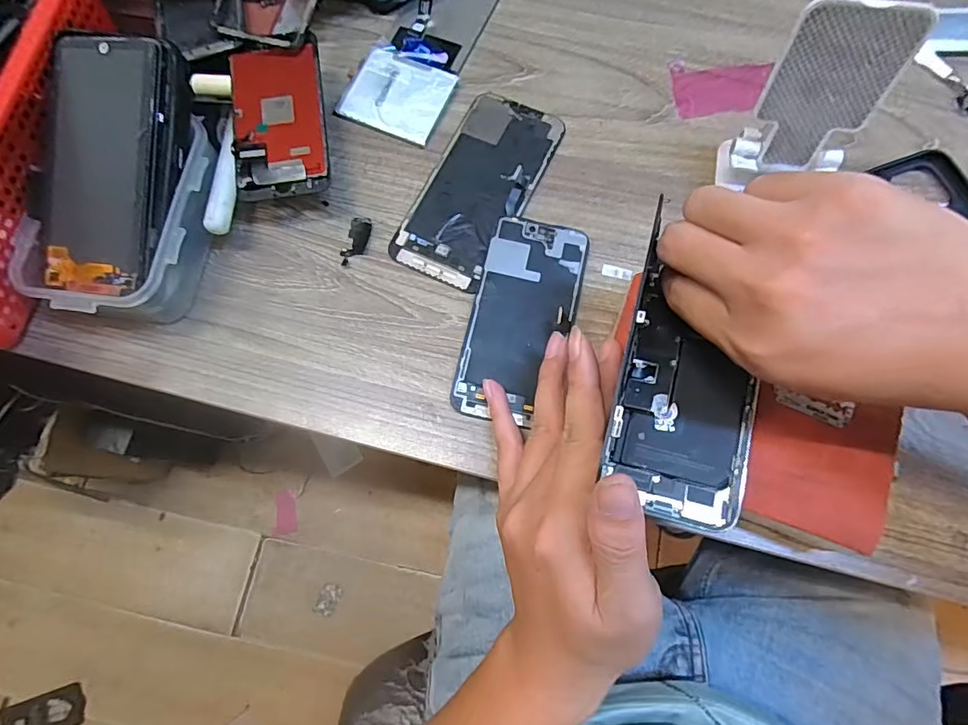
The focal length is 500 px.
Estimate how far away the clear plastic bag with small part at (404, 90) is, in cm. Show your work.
Opposite edges: (353, 77), (440, 116)
Real size ≈ 7.3 cm
Size in pixels = √((440 − 353)² + (116 − 77)²) = 95 px
Depth = focal length × real size ÷ size in pixels = 500 × 7.3 ÷ 95 = 38.4 cm
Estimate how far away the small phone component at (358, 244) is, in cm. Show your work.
Opposite edges: (363, 217), (346, 266)
Real size ≈ 3.6 cm
Size in pixels = √((363 − 346)² + (266 − 217)²) = 52 px
Depth = focal length × real size ÷ size in pixels = 500 × 3.6 ÷ 52 = 34.6 cm
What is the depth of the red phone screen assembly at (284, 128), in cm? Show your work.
Opposite edges: (266, 49), (281, 198)
Real size ≈ 10.5 cm
Size in pixels = √((281 − 266)² + (198 − 49)²) = 150 px
Depth = focal length × real size ÷ size in pixels = 500 × 10.5 ÷ 150 = 35.0 cm
